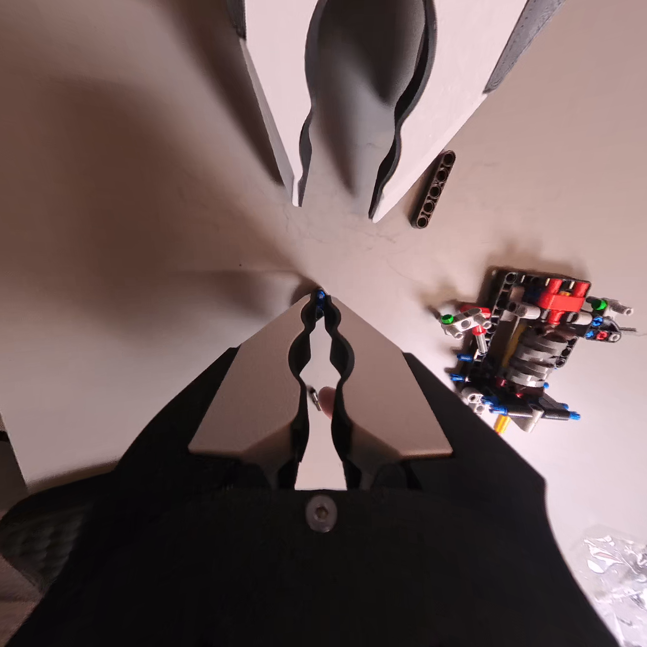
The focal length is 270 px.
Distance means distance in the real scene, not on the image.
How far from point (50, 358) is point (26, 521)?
129 millimetres

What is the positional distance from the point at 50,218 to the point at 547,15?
0.720 ft

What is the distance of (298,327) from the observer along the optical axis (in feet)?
0.35

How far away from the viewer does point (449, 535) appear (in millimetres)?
47

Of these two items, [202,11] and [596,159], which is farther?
[596,159]

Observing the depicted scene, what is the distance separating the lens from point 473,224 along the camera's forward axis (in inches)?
6.25

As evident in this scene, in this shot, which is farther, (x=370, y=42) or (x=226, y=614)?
(x=370, y=42)

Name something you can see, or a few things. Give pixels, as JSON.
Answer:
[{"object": "clear plastic bag", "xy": [612, 567]}]

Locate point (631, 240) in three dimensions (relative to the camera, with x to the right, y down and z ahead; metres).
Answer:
(0.188, -0.051, 0.166)

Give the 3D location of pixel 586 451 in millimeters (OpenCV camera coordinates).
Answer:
(219, 107, 226)

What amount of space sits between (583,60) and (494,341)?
0.15 m

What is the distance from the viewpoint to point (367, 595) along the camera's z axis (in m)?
0.04

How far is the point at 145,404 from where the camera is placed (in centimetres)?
18.9

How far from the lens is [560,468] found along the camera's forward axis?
23.1cm

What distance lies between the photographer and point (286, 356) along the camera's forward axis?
92 millimetres

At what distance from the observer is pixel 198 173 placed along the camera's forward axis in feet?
0.47

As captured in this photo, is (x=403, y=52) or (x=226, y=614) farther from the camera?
(x=403, y=52)

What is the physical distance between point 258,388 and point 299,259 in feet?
0.32
